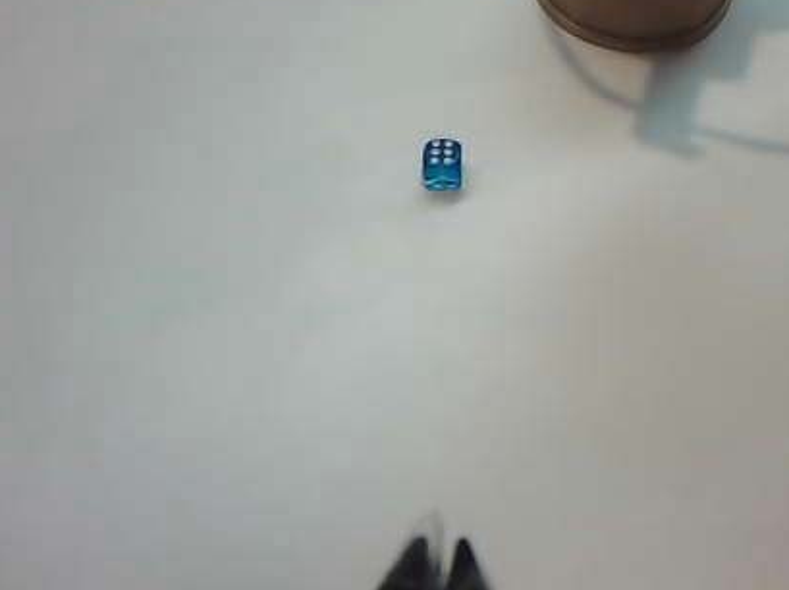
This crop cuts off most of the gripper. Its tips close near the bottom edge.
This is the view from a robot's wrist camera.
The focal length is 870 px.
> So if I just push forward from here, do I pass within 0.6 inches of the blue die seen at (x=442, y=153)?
No
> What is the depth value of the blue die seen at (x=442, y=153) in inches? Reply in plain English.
From the lens, the blue die seen at (x=442, y=153) is about 10.3 inches away.
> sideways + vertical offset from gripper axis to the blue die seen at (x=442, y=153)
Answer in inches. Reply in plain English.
The alignment correction needed for the blue die seen at (x=442, y=153) in the gripper's own frame is 0.6 inches to the left and 1.2 inches down.
